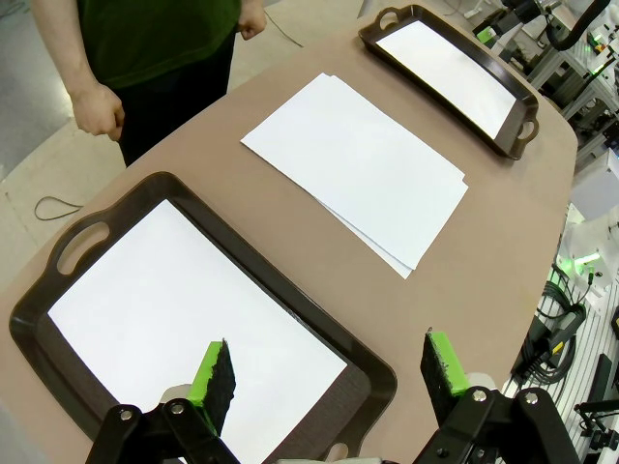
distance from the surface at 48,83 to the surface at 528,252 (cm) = 224.8
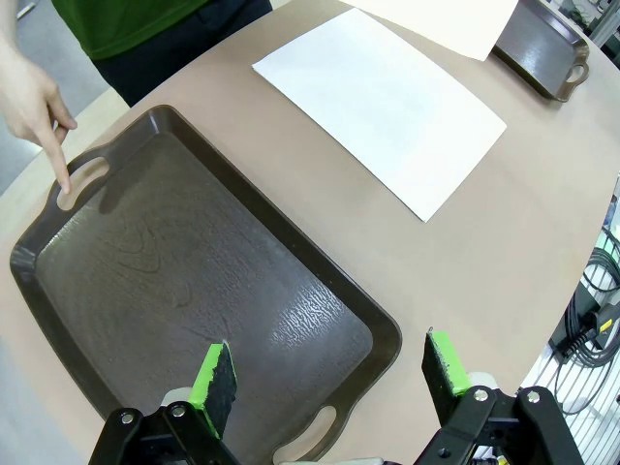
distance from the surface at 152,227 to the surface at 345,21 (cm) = 40.3
